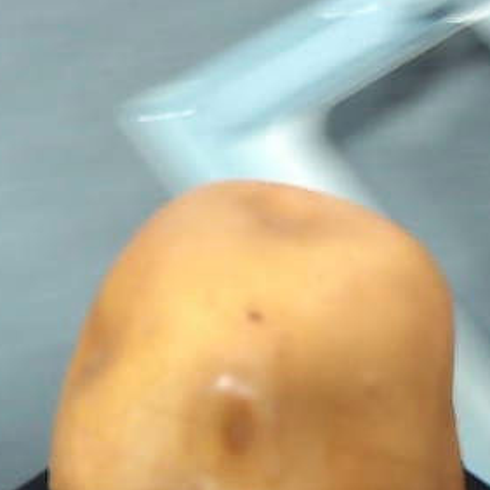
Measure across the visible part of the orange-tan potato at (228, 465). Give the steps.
Real size ≈ 5.5 cm
Endpoints: (51, 461), (462, 472)
Size in pixels = √((462 − 51)² + (472 − 461)²) = 411 px
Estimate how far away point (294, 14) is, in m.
0.337
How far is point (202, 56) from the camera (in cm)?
32.8
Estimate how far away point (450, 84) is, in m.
0.328
